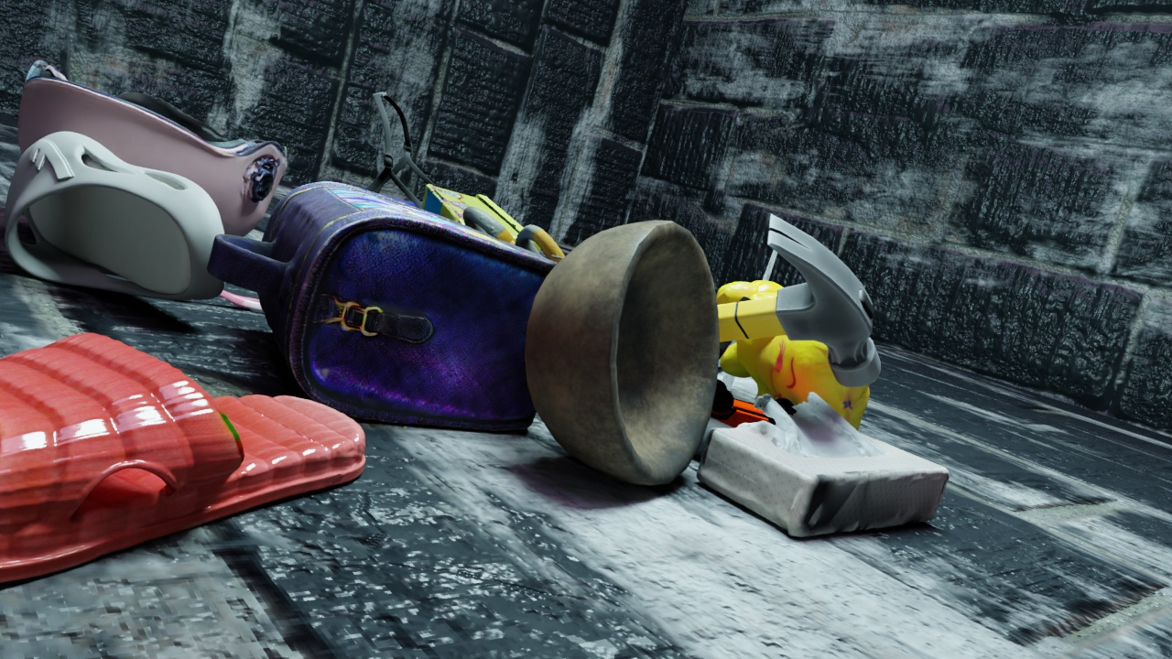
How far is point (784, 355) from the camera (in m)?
0.729
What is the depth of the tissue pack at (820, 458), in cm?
58.8
